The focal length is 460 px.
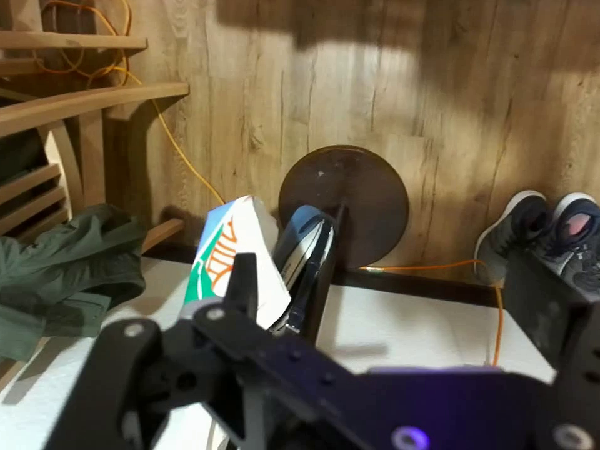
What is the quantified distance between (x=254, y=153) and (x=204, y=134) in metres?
0.163

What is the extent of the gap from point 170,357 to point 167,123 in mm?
1407

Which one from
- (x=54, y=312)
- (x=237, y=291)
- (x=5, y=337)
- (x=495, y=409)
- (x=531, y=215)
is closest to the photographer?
(x=495, y=409)

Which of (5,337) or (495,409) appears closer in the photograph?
(495,409)

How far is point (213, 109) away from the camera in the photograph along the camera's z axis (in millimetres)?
1382

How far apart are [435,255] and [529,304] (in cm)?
133.8

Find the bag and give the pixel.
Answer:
(262, 257)

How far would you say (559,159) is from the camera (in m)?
1.266

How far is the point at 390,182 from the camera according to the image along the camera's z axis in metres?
1.360

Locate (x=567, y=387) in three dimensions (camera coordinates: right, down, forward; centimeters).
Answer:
(4.8, 2.9, 8.2)

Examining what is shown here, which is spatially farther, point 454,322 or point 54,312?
point 454,322

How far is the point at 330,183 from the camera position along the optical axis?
139.3cm

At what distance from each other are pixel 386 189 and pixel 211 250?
2.480 feet

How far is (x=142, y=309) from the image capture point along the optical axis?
48.71 inches

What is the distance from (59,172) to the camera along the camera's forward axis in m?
0.887

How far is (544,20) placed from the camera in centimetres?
116.8

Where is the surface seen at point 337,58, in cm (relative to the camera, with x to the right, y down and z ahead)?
(10.5, -46.4, 127.7)

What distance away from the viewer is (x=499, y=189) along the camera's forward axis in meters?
1.327
